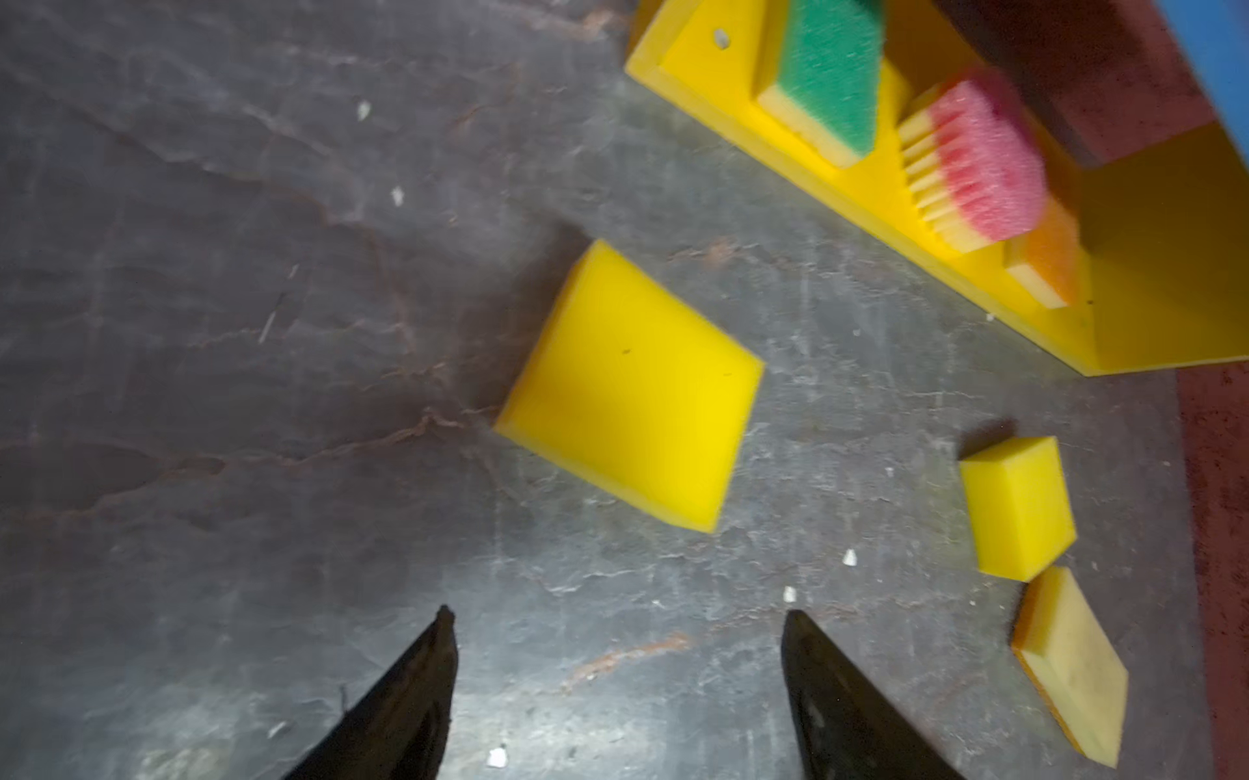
> If the left and right halves of the photo were swapped, would the green sponge seen at (826, 36) end up in the left half?
a: no
b: yes
b
> If the true camera distance of the green sponge seen at (826, 36) were mistakenly recorded as the distance of the yellow block seen at (631, 399), would the recorded value for the yellow block seen at (631, 399) be too low or too high?
a: too high
b: too low
a
> Passing an item from the spot of the yellow sponge seen at (1060, 643) to the spot of the yellow block seen at (631, 399), which image direction does it move: left or right?
a: right
b: left
b
> If you edit the photo so the yellow sponge seen at (1060, 643) and the green sponge seen at (826, 36) trade places, would the yellow sponge seen at (1060, 643) then be on the right or left of the green sponge seen at (826, 36)?
a: left
b: right
a
> If a fog effect that thickens with distance were added to this image, which of the yellow sponge seen at (1060, 643) or the yellow block seen at (631, 399) would look more washed out?
a: the yellow sponge
b: the yellow block
a
